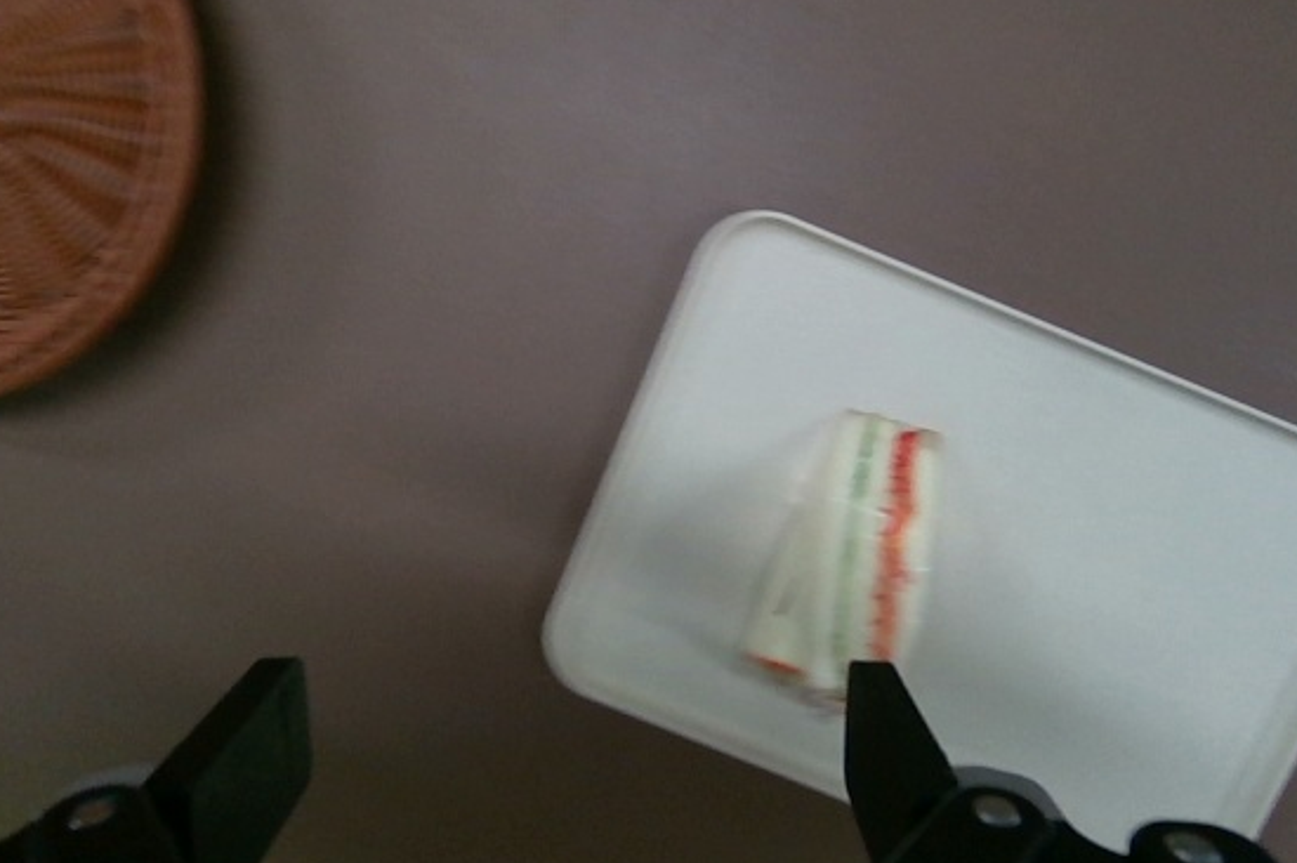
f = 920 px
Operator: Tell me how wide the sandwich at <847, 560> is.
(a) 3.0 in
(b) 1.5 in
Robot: a
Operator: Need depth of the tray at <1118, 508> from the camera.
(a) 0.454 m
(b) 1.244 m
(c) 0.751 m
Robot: a
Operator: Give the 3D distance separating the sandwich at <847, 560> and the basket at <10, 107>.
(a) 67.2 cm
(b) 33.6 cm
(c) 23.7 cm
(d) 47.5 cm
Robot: d
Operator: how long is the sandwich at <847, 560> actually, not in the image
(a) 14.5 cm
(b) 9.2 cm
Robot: a
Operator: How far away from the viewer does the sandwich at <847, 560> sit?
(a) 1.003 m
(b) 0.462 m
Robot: b
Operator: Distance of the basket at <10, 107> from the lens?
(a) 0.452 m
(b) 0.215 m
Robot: a
